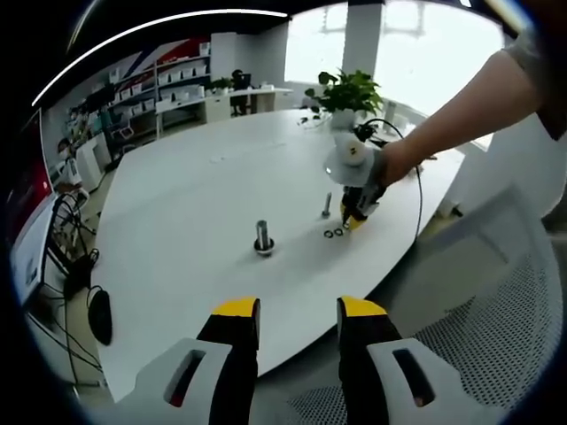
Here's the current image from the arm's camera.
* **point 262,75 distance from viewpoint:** 392.9 centimeters
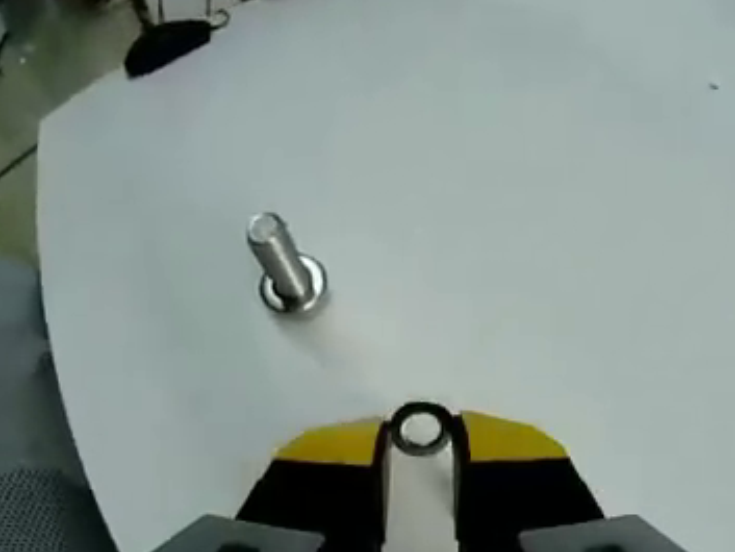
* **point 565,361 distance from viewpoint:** 21.2 centimeters
